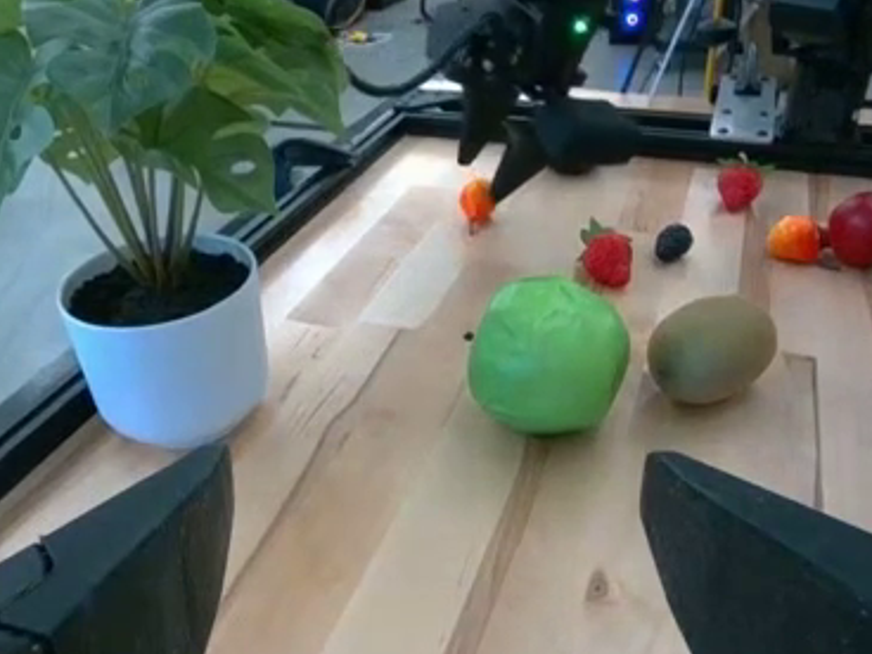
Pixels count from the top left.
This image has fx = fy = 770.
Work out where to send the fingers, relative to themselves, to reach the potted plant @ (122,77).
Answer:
left 9.8 centimeters, up 5.3 centimeters and forward 18.8 centimeters
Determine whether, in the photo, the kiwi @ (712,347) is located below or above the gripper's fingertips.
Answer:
above
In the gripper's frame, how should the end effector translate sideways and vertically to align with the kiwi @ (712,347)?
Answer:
right 15.8 centimeters and down 7.4 centimeters
